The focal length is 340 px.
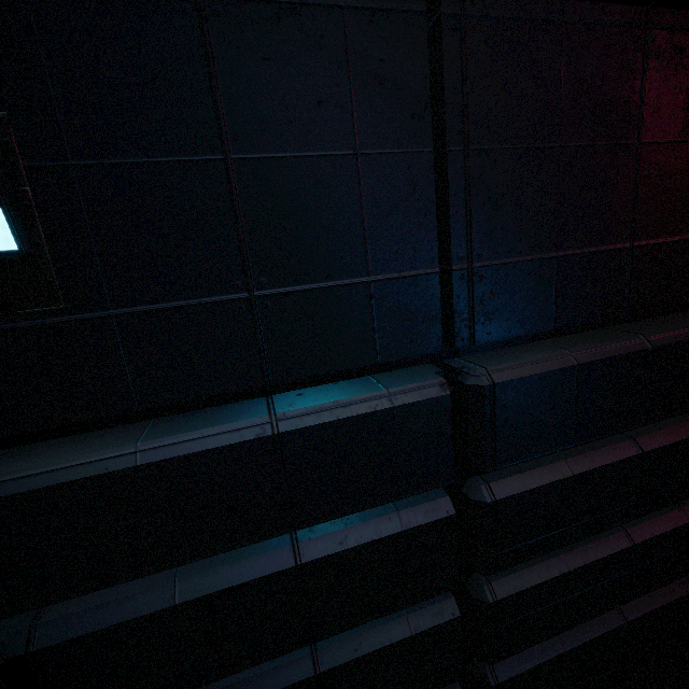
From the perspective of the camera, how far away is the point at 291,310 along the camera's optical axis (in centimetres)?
214

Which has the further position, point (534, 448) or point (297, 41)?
point (534, 448)

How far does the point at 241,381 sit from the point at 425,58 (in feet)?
7.39

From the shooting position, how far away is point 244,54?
182 cm

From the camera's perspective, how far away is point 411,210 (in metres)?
2.23

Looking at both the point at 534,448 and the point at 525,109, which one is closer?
the point at 525,109

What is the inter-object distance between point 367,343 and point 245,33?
1.83m

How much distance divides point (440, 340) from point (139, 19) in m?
2.42

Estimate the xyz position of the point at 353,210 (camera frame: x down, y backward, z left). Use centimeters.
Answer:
(-83, -212, -6)

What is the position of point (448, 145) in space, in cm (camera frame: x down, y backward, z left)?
(-127, -221, -67)

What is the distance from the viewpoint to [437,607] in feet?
9.07

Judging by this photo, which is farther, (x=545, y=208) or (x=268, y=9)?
(x=545, y=208)

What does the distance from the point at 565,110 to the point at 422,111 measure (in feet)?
3.61

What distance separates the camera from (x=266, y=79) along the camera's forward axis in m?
1.87

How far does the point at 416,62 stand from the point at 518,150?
34.9 inches

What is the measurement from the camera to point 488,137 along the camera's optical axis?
7.45ft

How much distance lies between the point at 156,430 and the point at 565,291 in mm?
3065

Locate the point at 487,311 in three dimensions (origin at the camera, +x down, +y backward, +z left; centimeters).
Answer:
(-24, -253, -105)

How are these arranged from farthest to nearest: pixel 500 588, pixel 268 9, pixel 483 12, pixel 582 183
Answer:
pixel 500 588 → pixel 582 183 → pixel 483 12 → pixel 268 9

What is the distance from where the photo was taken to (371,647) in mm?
2586

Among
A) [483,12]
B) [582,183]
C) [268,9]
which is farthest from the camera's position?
[582,183]

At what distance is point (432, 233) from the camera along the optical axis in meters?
2.29

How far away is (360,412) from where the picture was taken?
2172mm
